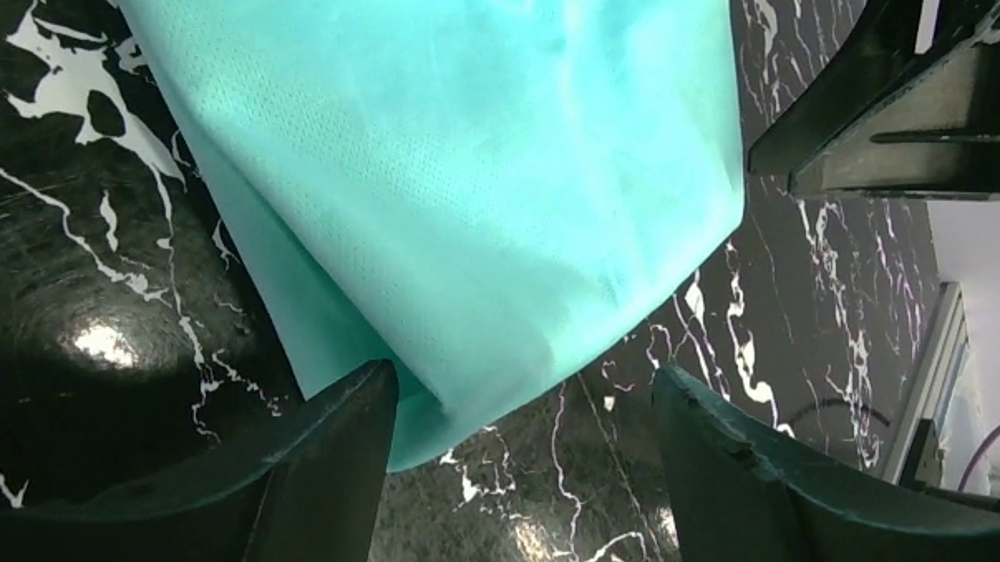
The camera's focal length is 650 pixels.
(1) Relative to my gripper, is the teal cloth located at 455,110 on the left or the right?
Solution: left
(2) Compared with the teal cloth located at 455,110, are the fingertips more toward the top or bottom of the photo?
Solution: bottom
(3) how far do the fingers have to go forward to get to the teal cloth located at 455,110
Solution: 7.2 cm
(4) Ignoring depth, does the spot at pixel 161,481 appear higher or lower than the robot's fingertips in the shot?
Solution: lower
